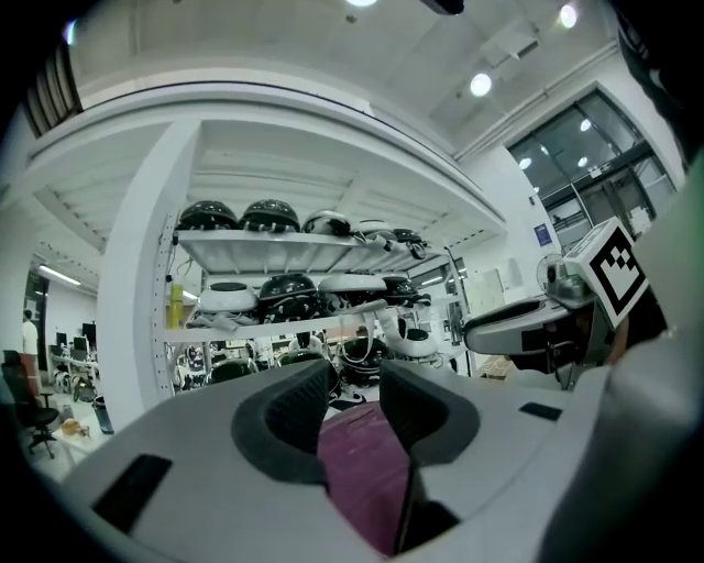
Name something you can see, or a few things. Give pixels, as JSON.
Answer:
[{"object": "maroon lid", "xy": [369, 473]}]

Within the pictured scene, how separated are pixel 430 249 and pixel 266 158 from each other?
1.658 m

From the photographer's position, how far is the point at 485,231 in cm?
348.2

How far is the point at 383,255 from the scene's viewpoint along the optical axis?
129.9 cm

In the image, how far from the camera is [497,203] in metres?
3.226

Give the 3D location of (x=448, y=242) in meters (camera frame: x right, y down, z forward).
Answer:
(2.531, -0.952, 4.080)

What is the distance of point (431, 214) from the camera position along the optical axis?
8.843 ft

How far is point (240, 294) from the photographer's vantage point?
652 millimetres

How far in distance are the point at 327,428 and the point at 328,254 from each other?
37.17 inches

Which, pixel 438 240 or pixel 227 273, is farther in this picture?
pixel 438 240

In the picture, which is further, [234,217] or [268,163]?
[268,163]

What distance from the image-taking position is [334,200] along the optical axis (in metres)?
2.010

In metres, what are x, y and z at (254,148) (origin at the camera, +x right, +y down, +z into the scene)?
(-0.719, -0.938, 0.924)

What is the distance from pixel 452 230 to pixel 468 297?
1.787 meters

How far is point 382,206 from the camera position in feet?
7.553

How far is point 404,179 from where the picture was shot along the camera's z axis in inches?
59.74

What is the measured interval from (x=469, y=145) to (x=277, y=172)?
16.337 ft

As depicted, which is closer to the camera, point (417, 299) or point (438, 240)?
point (417, 299)
